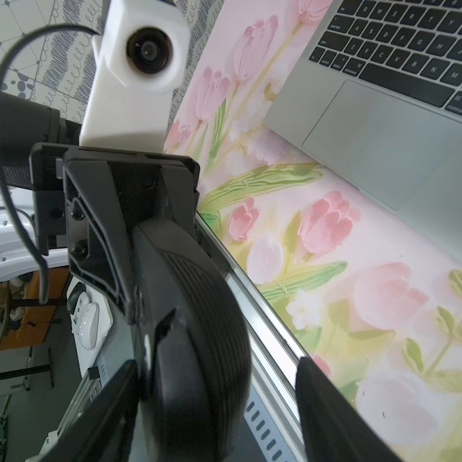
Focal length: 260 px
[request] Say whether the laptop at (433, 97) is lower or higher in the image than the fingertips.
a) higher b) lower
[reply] a)
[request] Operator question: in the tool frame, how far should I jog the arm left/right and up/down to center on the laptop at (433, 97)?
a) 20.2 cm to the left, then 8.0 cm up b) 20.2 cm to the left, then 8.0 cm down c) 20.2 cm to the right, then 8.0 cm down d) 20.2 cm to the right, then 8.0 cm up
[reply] d)
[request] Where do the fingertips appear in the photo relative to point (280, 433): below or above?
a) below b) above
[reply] b)
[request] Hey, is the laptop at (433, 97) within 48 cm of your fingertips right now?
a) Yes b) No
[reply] a)
